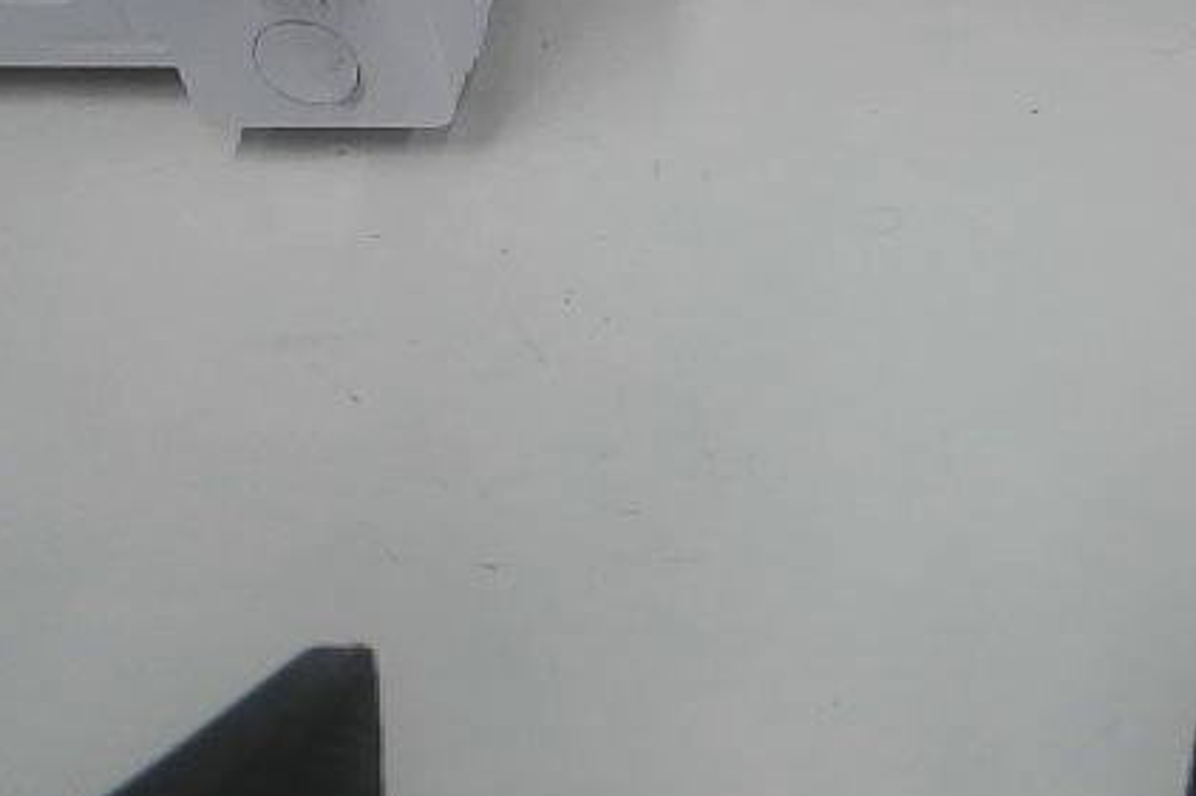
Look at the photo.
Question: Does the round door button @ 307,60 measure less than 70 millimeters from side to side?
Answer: yes

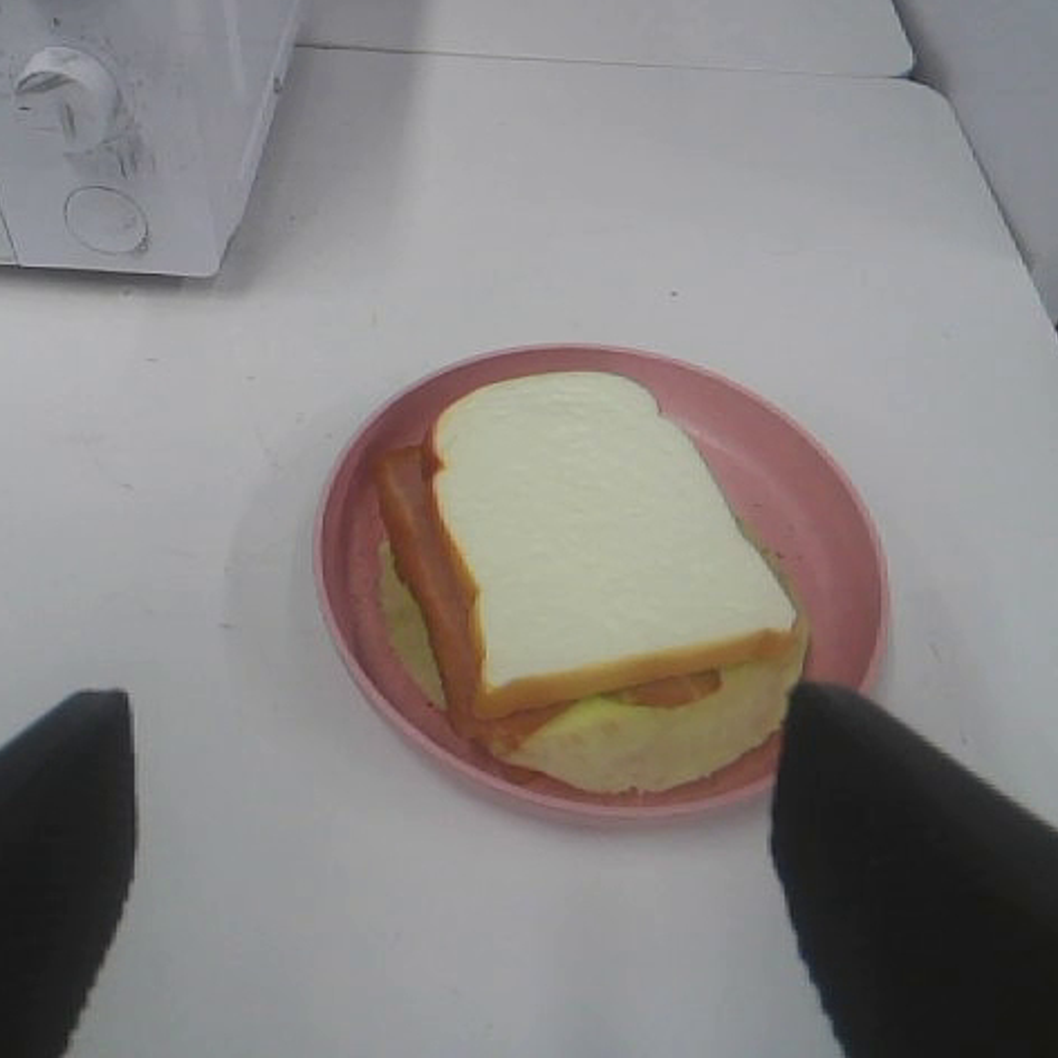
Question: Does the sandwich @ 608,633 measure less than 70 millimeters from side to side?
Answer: no

